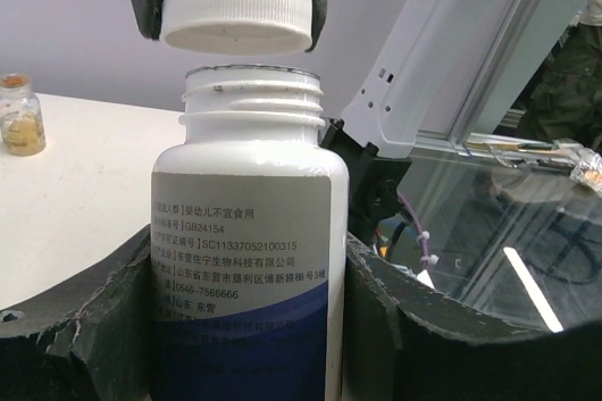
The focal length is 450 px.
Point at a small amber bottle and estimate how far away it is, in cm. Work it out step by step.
Position in the image: (21, 115)
Opposite edges: (12, 74), (26, 155)
Apparent span = √((26 - 12)² + (155 - 74)²) = 82 px
Physical span ≈ 10.3 cm
Depth = focal length · physical span / apparent span = 450 · 10.3 / 82 = 56.5 cm
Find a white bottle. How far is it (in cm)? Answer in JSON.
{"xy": [248, 244], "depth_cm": 9.5}
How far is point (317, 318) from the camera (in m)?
0.10
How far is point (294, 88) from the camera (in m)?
0.10
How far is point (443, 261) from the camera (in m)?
0.54
